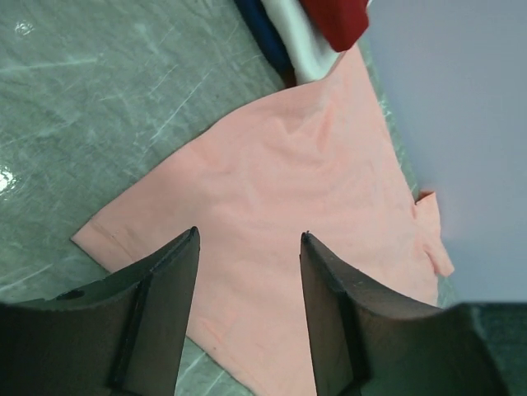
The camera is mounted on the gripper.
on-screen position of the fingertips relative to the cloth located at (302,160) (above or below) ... below
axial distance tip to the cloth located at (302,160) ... 18.7 centimeters
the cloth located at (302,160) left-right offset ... right: 4.9 centimeters
